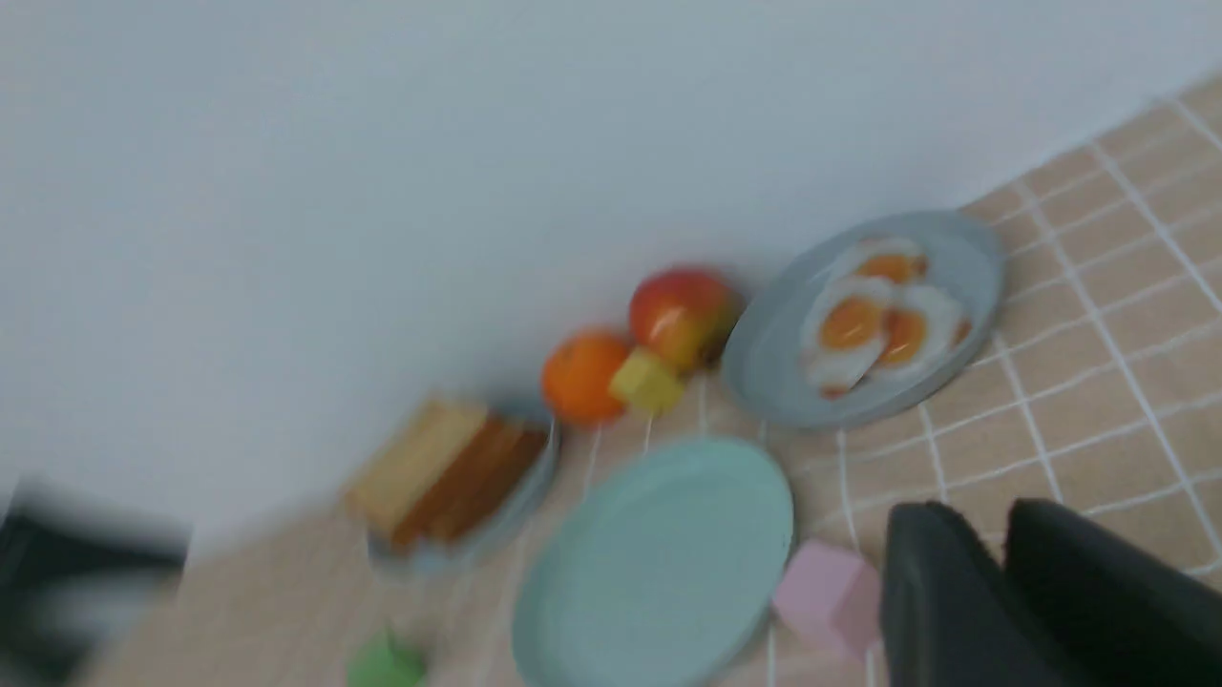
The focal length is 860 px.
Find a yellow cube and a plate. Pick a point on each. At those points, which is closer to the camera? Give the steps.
Yellow cube: at (646, 385), depth ≈ 60.5 cm
Plate: at (769, 389), depth ≈ 53.9 cm
Compare the depths: 53.9 < 60.5
Answer: plate
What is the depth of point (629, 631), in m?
0.457
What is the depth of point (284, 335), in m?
0.767
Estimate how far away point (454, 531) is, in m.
0.610
